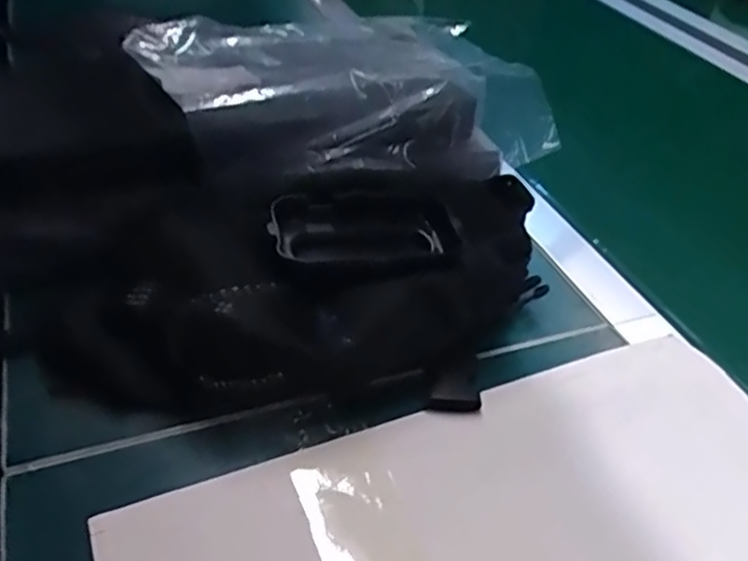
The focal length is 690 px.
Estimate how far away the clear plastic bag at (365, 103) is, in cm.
50.5
